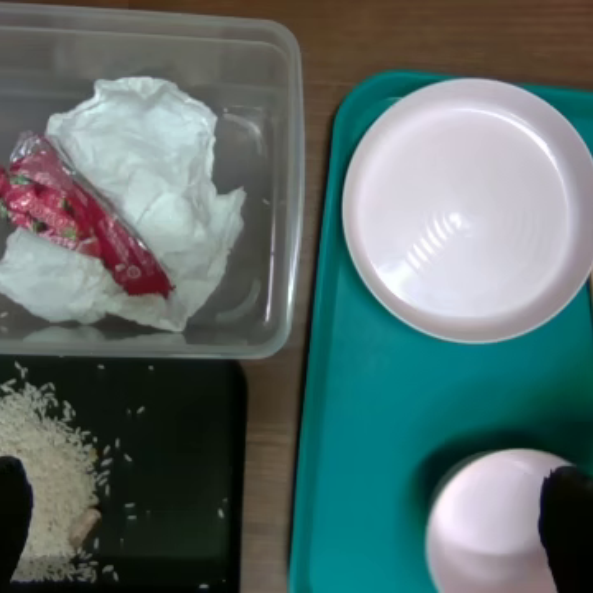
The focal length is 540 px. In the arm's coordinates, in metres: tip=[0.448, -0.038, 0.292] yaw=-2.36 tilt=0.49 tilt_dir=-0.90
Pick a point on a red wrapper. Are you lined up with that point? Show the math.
Red wrapper: at (35, 195)
Going straight down, the gripper lands at: (262, 357)
Gap right in the image ≈ -0.149 m
Gap up in the image ≈ 0.107 m
Image right, in the arm's axes = (cos(yaw), sin(yaw)) = (cos(-2.36), sin(-2.36)) = (-0.710, -0.704)
Image up, in the arm's axes = (-sin(yaw), cos(yaw)) = (0.704, -0.710)
Move = gap right × image right + gap up × image up = -0.149 × (-0.710, -0.704) + 0.107 × (0.704, -0.710) = (0.181, 0.029) m
New position = tip + move = (0.448, -0.038) + (0.181, 0.029) = (0.629, -0.009) m
Length of the move = √(0.181² + 0.029²) = 0.183 m
Lined up (within 0.02 m)? 0.183 ≥ 0.02, so no
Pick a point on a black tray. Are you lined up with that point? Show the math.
Black tray: at (172, 550)
Going straight down, the gripper lands at: (262, 357)
Gap right in the image ≈ -0.065 m
Gap up in the image ≈ -0.139 m
Image right, in the arm's axes = (cos(yaw), sin(yaw)) = (cos(-2.36), sin(-2.36)) = (-0.710, -0.704)
Image up, in the arm's axes = (-sin(yaw), cos(yaw)) = (0.704, -0.710)
Move = gap right × image right + gap up × image up = -0.065 × (-0.710, -0.704) + (-0.139) × (0.704, -0.710) = (-0.052, 0.144) m
New position = tip + move = (0.448, -0.038) + (-0.052, 0.144) = (0.396, 0.106) m
Length of the move = √((-0.052)² + 0.144²) = 0.153 m
Lined up (within 0.02 m)? 0.153 ≥ 0.02, so no
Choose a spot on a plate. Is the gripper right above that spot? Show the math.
Plate: at (475, 206)
Going straight down, the gripper lands at: (262, 357)
Gap right in the image ≈ 0.154 m
Gap up in the image ≈ 0.111 m
Image right, in the arm's axes = (cos(yaw), sin(yaw)) = (cos(-2.36), sin(-2.36)) = (-0.710, -0.704)
Image up, in the arm's axes = (-sin(yaw), cos(yaw)) = (0.704, -0.710)
Move = gap right × image right + gap up × image up = 0.154 × (-0.710, -0.704) + 0.111 × (0.704, -0.710) = (-0.031, -0.187) m
New position = tip + move = (0.448, -0.038) + (-0.031, -0.187) = (0.417, -0.225) m
Length of the move = √((-0.031)² + (-0.187)²) = 0.190 m
Lined up (within 0.02 m)? 0.190 ≥ 0.02, so no
